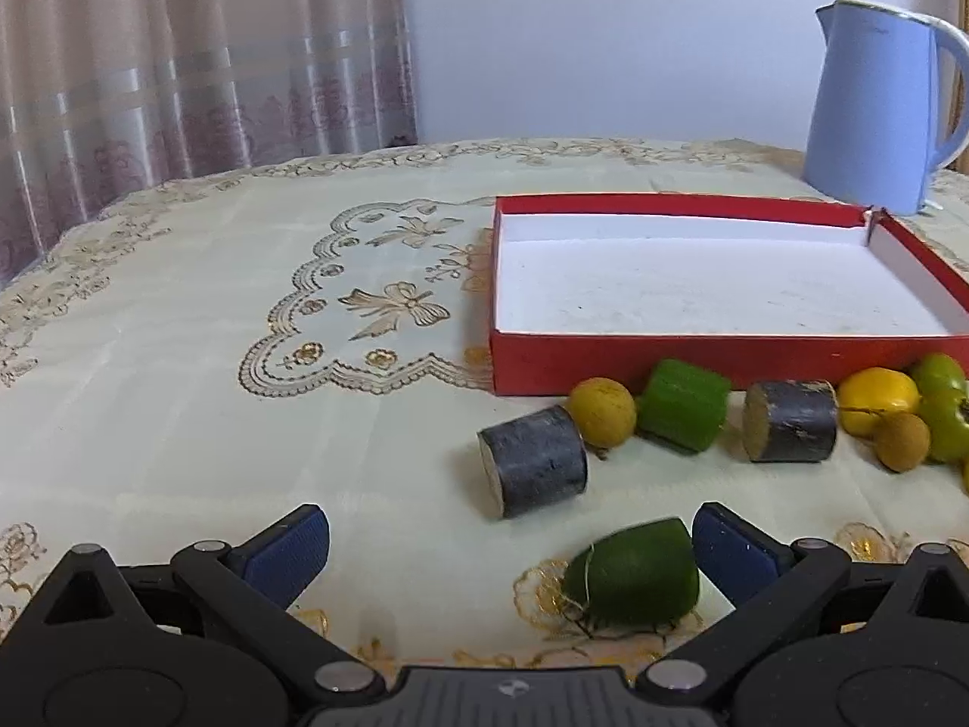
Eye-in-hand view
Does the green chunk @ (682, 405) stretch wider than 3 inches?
no
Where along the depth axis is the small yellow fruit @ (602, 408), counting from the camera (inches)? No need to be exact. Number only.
9
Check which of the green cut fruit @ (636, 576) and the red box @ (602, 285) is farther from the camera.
red box
